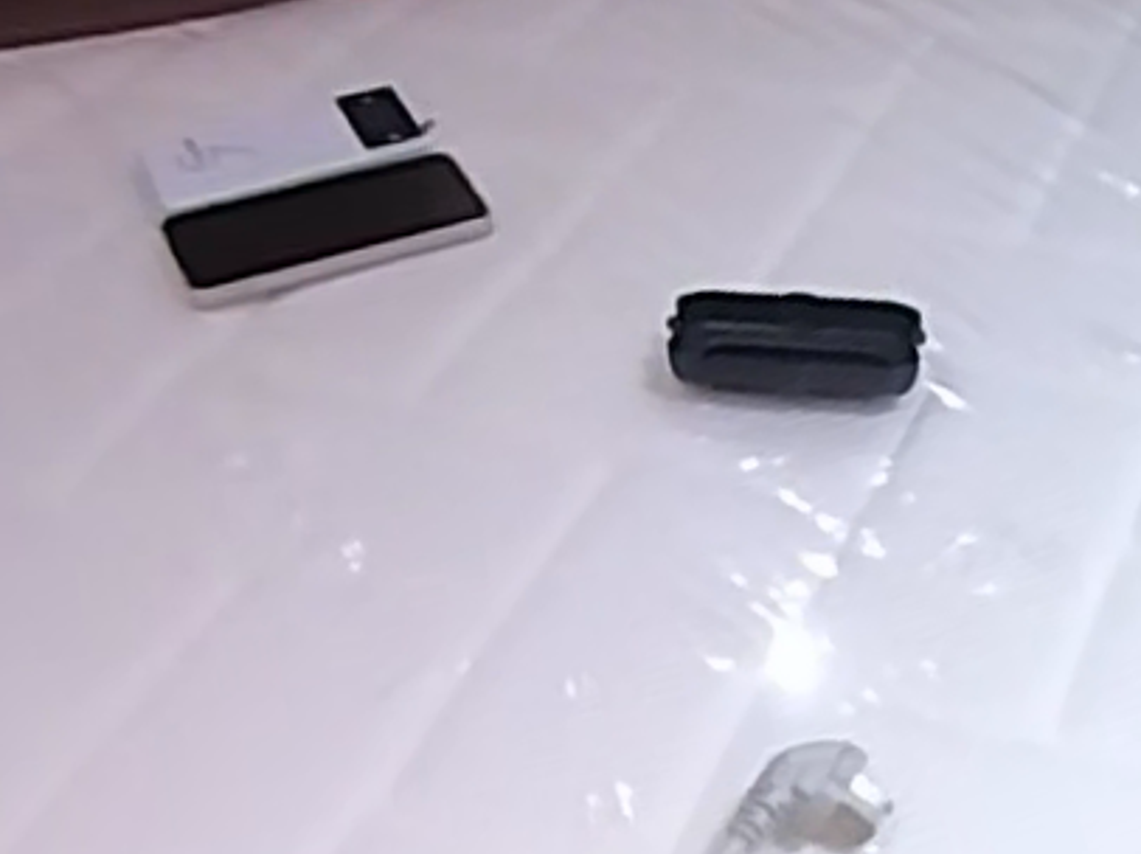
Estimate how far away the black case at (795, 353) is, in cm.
78.2
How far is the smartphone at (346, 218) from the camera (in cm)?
88.4
